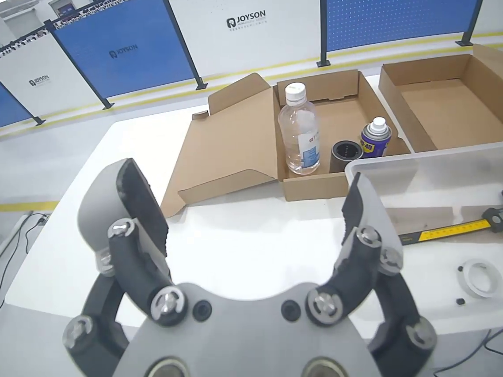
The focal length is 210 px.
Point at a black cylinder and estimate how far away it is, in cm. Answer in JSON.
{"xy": [340, 155], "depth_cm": 35.5}
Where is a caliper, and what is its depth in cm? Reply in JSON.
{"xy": [455, 228], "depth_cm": 29.4}
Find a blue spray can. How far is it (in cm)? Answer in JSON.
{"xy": [375, 139], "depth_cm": 33.2}
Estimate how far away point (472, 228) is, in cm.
28.5
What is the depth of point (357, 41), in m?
2.210
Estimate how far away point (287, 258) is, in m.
0.334
